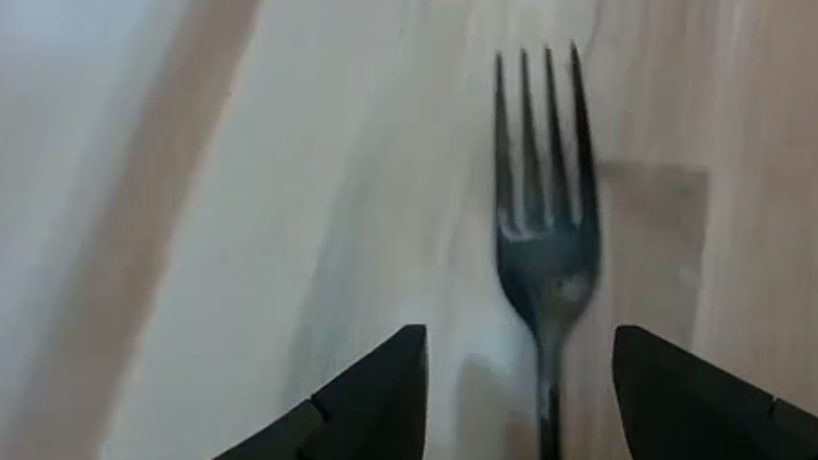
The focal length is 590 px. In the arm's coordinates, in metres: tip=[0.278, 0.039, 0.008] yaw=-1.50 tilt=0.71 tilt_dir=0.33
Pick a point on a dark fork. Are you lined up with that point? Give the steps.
Dark fork: pixel (543, 245)
Where the gripper would land, going straight down: (535, 368)
Gap right in the picture ~ 0.003 m
Gap up in the picture ~ 0.028 m
Picture right, in the arm's axes = (cos(yaw), sin(yaw)) = (cos(-1.50), sin(-1.50)) = (0.071, -0.997)
Picture up, in the arm's axes = (-sin(yaw), cos(yaw)) = (0.997, 0.071)
Move = gap right * picture right + gap up * picture up = 0.003 * (0.071, -0.997) + 0.028 * (0.997, 0.071) = (0.028, -0.001) m
Goal = tip + move = (0.278, 0.039) + (0.028, -0.001) = (0.306, 0.038) m
Distance to move = sqrt(0.028**2 + (-0.001)**2) = 0.028 m
Lined up (within 0.02 m)? 0.028 >= 0.02, so no
